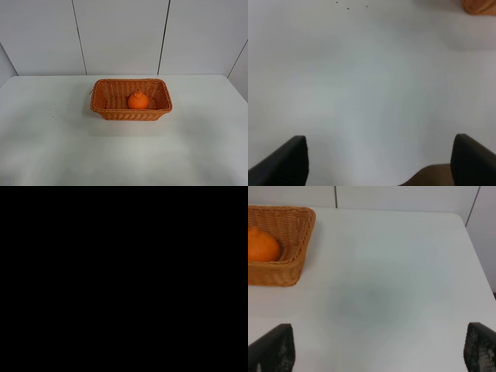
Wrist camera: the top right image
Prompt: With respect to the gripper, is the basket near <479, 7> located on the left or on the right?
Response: Right.

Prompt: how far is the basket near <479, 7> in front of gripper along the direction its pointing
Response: 28.6 centimetres.

